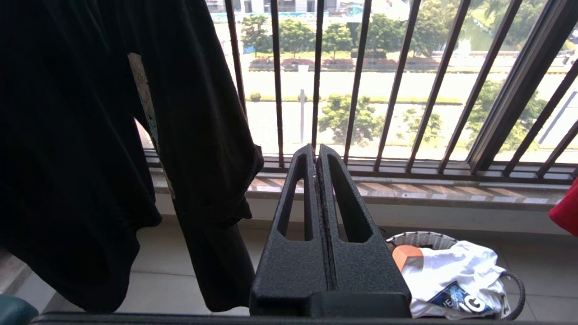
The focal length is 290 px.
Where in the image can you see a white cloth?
(456, 275)

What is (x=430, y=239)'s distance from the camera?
957mm

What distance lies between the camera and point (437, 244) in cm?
95.3

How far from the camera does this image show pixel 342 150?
1.618 metres
